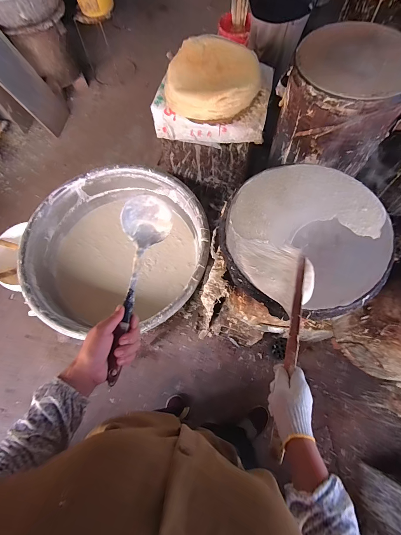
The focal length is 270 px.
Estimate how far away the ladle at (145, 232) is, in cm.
47.1
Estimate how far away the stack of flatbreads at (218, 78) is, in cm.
106.6
